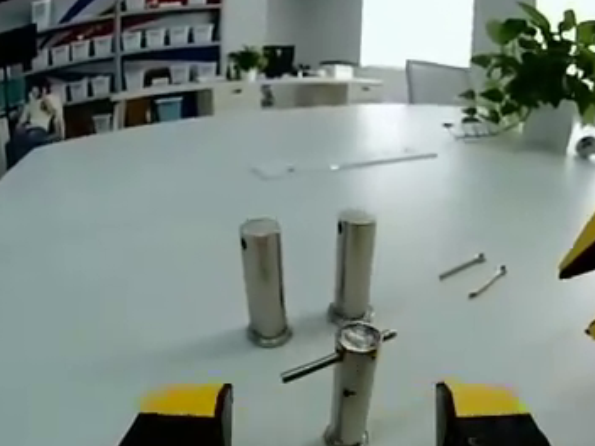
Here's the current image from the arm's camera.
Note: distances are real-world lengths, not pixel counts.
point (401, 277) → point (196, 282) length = 13.9 cm
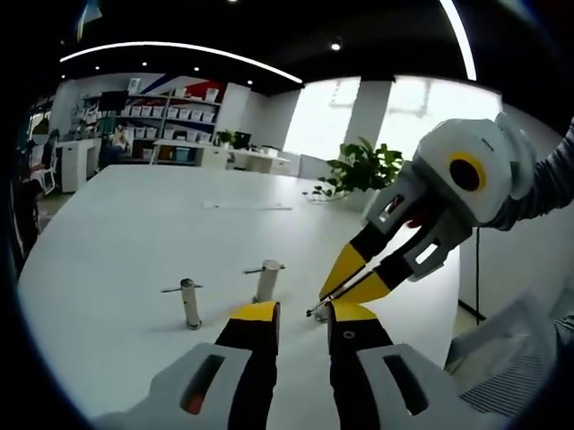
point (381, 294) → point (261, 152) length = 396.1 cm
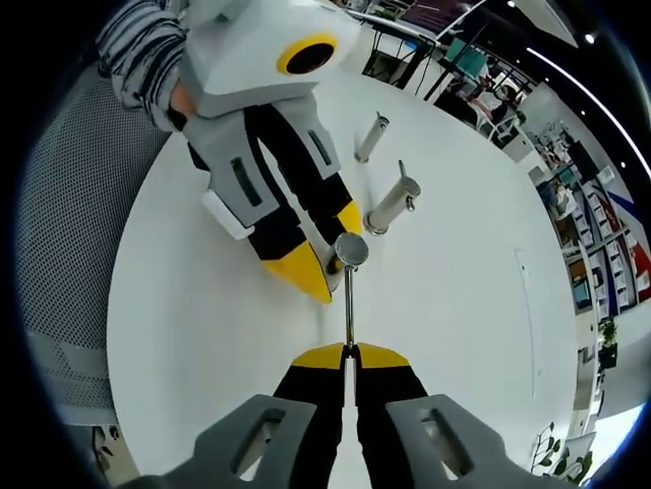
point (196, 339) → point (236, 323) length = 3.5 cm
